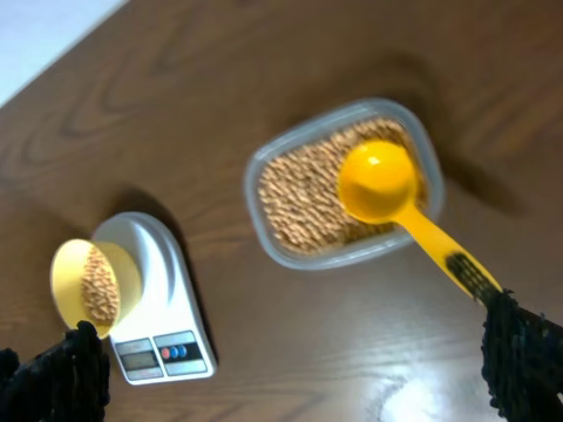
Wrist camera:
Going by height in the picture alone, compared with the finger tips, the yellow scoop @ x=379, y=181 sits higher.
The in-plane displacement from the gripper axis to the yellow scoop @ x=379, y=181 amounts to 8.0 centimeters right and 3.8 centimeters down.
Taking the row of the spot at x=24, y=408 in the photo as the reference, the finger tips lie above it.
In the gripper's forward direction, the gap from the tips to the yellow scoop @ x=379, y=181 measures 22.2 centimeters.
